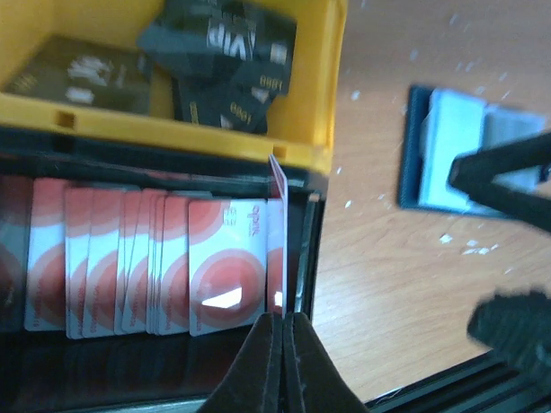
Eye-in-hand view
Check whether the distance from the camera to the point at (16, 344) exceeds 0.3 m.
No.
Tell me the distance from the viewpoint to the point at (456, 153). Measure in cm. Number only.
29.7
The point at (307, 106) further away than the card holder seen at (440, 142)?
No.
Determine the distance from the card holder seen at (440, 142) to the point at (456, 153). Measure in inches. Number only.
0.8
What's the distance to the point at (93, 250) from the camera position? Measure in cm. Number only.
19.9
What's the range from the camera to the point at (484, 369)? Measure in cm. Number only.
35.3
